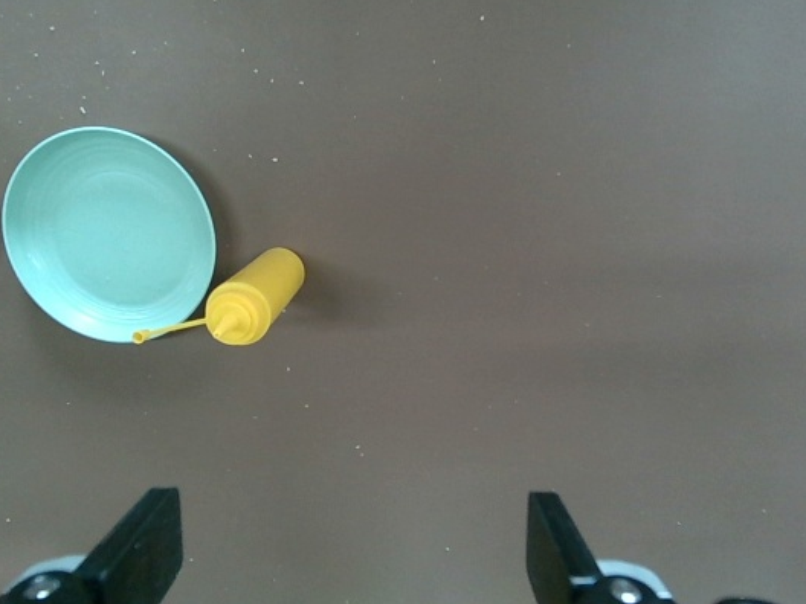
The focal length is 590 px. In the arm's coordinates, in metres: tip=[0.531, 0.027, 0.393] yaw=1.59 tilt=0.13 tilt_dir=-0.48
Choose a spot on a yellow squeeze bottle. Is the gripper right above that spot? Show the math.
Yellow squeeze bottle: pixel (245, 304)
Spot straight below the gripper: (410, 256)
Error right in the image: about -0.110 m
Error up in the image: about -0.006 m
Image right, in the arm's axes = (cos(yaw), sin(yaw)) = (cos(1.59), sin(1.59)) = (-0.019, 1.000)
Image up, in the arm's axes = (-sin(yaw), cos(yaw)) = (-1.000, -0.019)
Move = error right * image right + error up * image up = -0.110 * (-0.019, 1.000) + (-0.006) * (-1.000, -0.019) = (0.008, -0.110) m
Goal = tip + move = (0.531, 0.027) + (0.008, -0.110) = (0.539, -0.083) m
Length of the move = sqrt(0.008^2 + (-0.110)^2) = 0.110 m
Lined up (within 0.02 m)? 0.110 >= 0.02, so no
